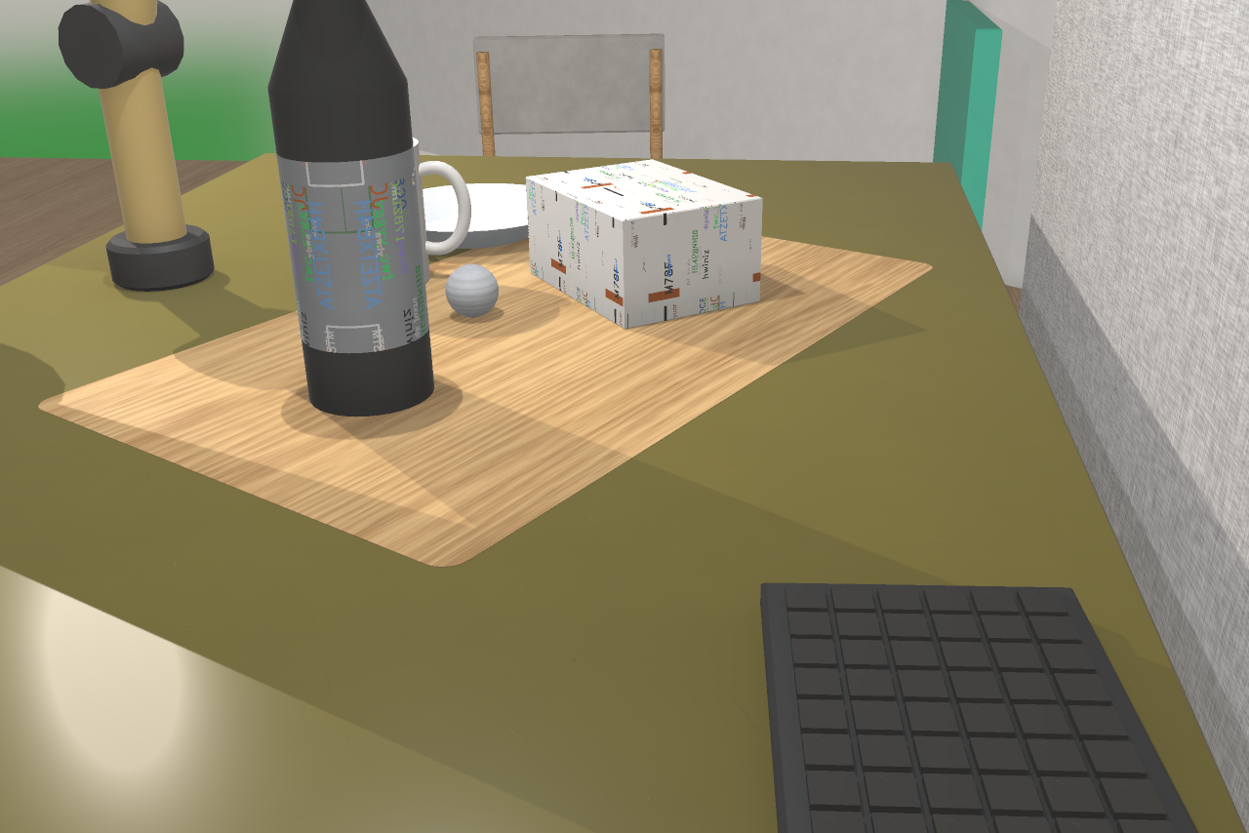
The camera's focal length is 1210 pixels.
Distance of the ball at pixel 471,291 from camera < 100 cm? yes
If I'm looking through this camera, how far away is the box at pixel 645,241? 82.7 cm
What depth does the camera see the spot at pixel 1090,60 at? 107.8 cm
